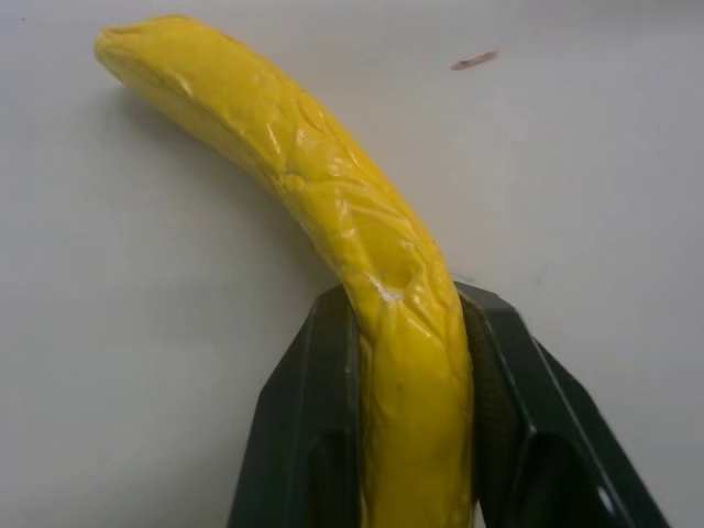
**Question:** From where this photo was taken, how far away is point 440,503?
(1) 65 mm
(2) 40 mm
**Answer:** (1)

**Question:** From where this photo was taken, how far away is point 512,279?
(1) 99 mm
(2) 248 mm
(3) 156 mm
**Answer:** (1)

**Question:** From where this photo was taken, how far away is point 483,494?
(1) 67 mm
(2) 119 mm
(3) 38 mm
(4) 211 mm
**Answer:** (1)

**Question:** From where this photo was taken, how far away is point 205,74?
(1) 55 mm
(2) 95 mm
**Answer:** (2)

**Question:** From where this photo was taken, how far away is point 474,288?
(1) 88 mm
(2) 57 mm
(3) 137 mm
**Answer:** (1)

